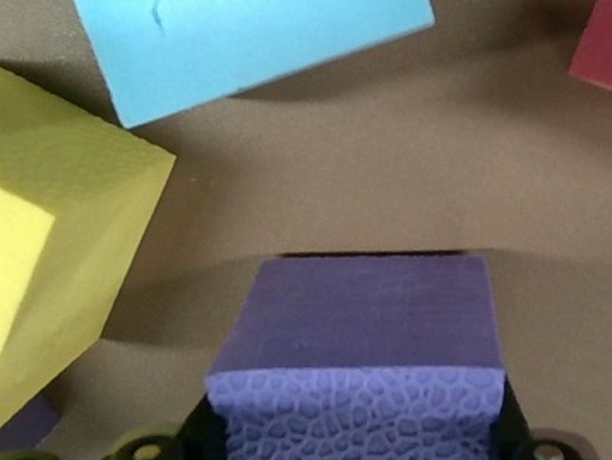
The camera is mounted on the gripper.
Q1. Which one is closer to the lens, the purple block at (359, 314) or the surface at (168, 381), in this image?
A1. purple block at (359, 314)

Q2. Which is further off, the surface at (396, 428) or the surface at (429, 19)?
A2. surface at (396, 428)

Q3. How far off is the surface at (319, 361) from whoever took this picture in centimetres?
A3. 13.6

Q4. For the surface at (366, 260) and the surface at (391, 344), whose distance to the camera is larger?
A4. surface at (366, 260)

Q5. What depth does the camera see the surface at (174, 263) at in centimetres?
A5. 20.0

